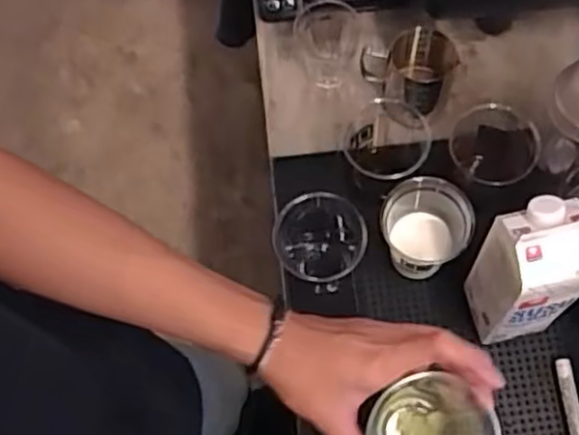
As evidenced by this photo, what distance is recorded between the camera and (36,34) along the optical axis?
198.7cm

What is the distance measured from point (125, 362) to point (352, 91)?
1.588 ft

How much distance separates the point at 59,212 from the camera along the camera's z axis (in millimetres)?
475

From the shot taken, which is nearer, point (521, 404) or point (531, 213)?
point (531, 213)

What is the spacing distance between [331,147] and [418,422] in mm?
376

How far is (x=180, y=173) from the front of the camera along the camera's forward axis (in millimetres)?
1709

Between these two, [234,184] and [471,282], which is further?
[234,184]

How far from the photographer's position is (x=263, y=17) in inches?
37.23

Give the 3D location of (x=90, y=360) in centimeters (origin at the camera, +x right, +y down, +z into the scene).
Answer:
(-12.8, 9.2, 45.4)

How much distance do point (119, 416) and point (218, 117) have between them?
51.29 inches

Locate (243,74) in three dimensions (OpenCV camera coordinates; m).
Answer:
(-0.109, -0.338, 1.734)

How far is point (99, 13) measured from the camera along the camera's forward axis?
6.442 feet

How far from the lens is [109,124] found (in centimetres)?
179.2

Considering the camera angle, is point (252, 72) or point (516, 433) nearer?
point (516, 433)

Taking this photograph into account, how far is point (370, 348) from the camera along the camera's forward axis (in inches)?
18.35

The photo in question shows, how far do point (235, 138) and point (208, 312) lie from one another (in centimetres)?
122.8

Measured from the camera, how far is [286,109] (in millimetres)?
888

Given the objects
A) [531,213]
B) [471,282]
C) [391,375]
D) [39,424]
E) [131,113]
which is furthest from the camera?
[131,113]

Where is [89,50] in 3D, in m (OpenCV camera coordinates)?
(-0.523, -0.432, 1.915)

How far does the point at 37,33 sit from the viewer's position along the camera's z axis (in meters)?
1.989

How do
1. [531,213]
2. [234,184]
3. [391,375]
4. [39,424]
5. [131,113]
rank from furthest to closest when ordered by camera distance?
[131,113]
[234,184]
[531,213]
[391,375]
[39,424]

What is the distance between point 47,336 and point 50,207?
0.324ft

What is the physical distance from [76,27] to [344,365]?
5.655 feet
